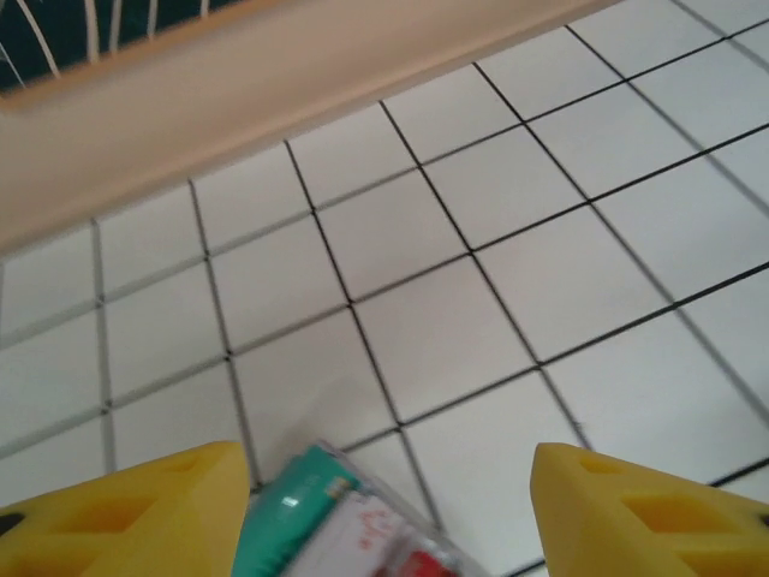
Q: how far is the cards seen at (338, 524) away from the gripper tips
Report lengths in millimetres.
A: 160
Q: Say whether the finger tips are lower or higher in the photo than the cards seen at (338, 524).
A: higher
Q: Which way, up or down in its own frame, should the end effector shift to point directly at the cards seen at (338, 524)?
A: down
